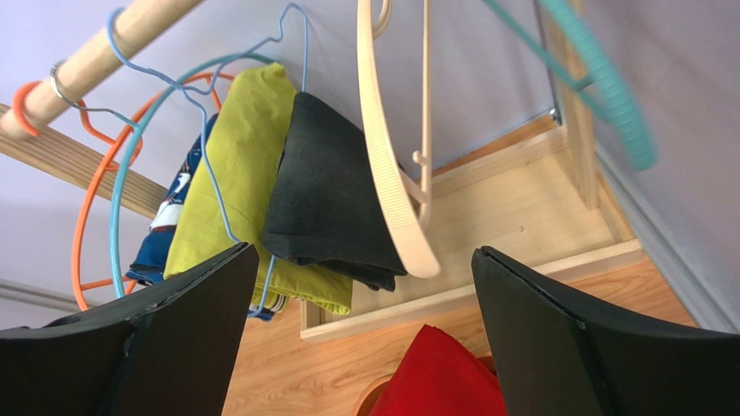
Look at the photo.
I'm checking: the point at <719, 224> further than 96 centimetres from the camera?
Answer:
No.
